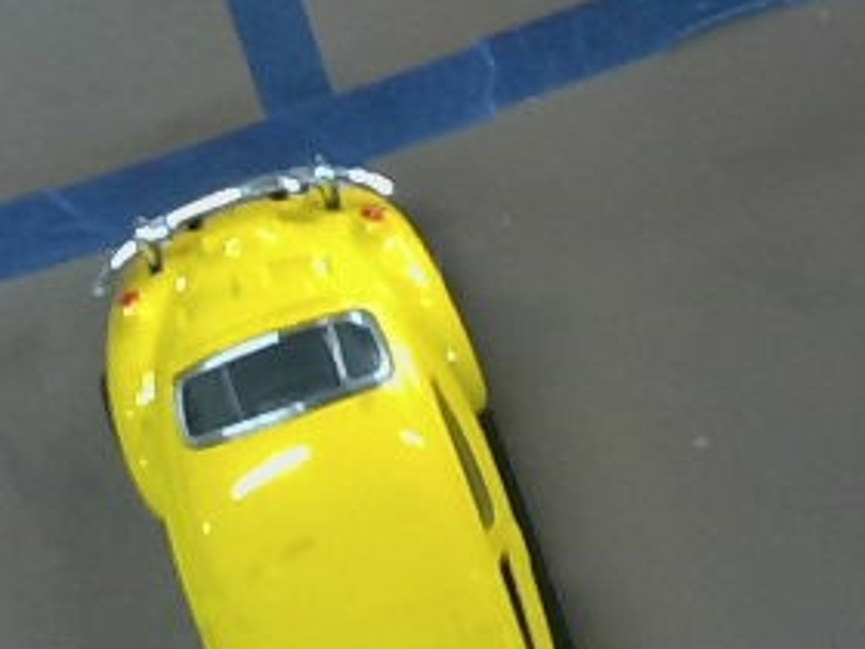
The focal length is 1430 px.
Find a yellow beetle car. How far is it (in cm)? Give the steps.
Pixel: (295, 384)
Edge pixels: (204, 645), (524, 531)
Span in the image = √((524 − 204)² + (645 − 531)²) = 340 px
Physical span ≈ 4.2 cm
Depth = focal length × physical span / span in the image = 1430 × 4.2 / 340 = 17.7 cm
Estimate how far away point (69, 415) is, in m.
0.200
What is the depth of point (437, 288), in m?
0.183
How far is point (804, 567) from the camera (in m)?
0.203
